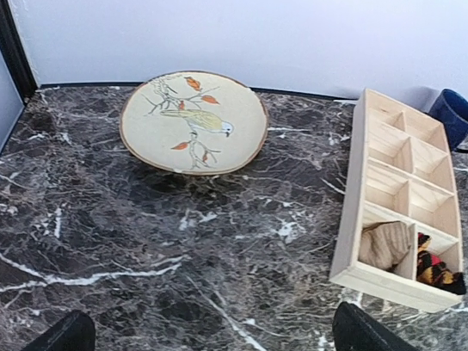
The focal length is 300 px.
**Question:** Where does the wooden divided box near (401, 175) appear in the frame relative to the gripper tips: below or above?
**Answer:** above

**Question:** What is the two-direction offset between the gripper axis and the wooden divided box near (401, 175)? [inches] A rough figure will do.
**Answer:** right by 10; down by 2

